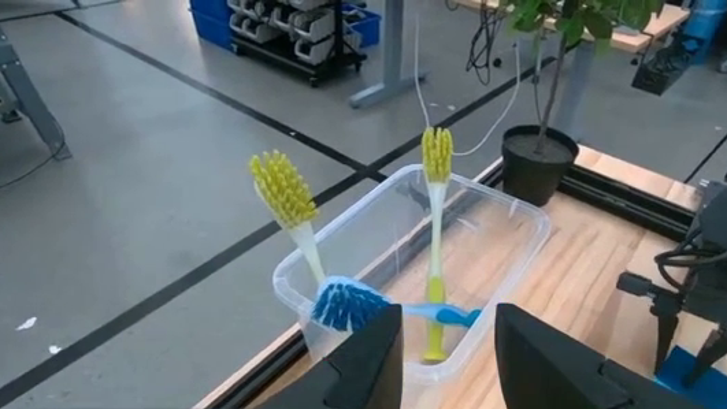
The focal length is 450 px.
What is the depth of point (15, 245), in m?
1.804
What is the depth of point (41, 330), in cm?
151.4
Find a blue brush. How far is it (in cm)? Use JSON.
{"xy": [348, 305], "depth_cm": 34.0}
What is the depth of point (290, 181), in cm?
36.3
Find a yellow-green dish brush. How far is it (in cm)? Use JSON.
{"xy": [278, 182], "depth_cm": 35.8}
